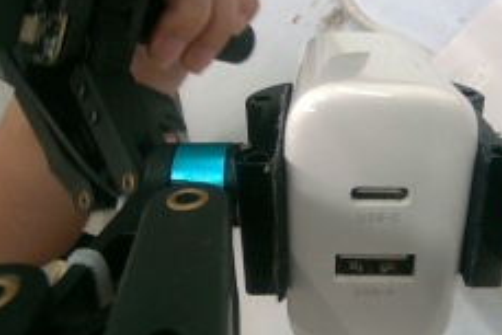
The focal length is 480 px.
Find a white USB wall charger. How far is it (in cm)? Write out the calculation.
Pixel: (380, 202)
Edges: (287, 191), (467, 194)
Span in the image = √((467 - 287)² + (194 - 191)²) = 180 px
Actual span ≈ 3.3 cm
Distance = focal length × actual span / span in the image = 480 × 3.3 / 180 = 8.8 cm
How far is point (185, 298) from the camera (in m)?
0.057
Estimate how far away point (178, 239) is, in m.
0.068
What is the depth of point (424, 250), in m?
0.090
